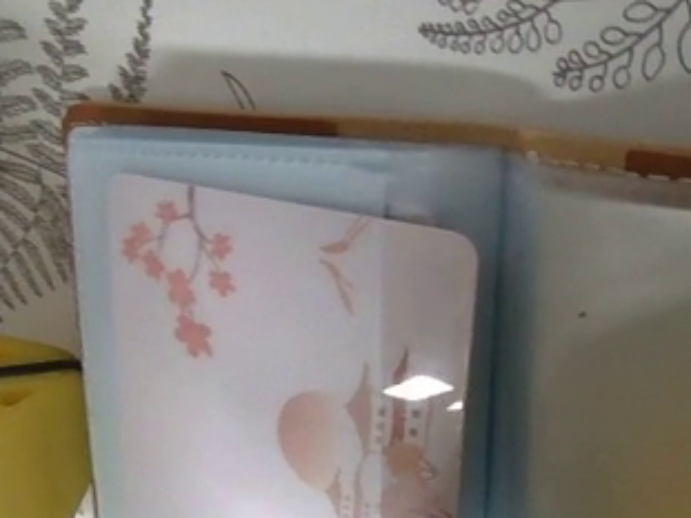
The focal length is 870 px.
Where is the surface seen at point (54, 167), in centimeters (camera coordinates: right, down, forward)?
(-5.1, -1.6, 15.5)

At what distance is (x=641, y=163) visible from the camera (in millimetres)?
90

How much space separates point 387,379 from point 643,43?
45mm

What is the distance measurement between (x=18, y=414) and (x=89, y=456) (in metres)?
0.020

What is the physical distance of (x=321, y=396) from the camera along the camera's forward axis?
0.103m

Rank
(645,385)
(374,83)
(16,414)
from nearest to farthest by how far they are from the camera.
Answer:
1. (645,385)
2. (374,83)
3. (16,414)

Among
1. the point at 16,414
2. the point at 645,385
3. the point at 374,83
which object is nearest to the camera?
the point at 645,385

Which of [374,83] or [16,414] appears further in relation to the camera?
[16,414]

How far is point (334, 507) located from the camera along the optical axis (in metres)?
0.105

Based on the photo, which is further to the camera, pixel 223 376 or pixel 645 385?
pixel 223 376

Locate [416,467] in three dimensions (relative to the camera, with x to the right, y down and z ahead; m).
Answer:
(0.008, 0.024, 0.098)

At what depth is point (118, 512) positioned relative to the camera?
0.132 meters

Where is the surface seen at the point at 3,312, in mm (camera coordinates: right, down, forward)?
(-68, 11, 174)

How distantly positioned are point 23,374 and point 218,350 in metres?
0.049

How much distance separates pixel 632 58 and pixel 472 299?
30 mm

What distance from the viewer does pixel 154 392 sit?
0.121m

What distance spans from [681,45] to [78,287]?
8.6 centimetres

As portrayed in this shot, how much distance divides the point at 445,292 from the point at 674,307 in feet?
0.077

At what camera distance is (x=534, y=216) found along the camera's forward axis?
0.316 feet

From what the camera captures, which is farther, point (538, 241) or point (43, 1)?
point (43, 1)

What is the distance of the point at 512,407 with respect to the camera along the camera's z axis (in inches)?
4.01

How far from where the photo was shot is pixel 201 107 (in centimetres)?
13.0

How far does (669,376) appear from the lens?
87mm
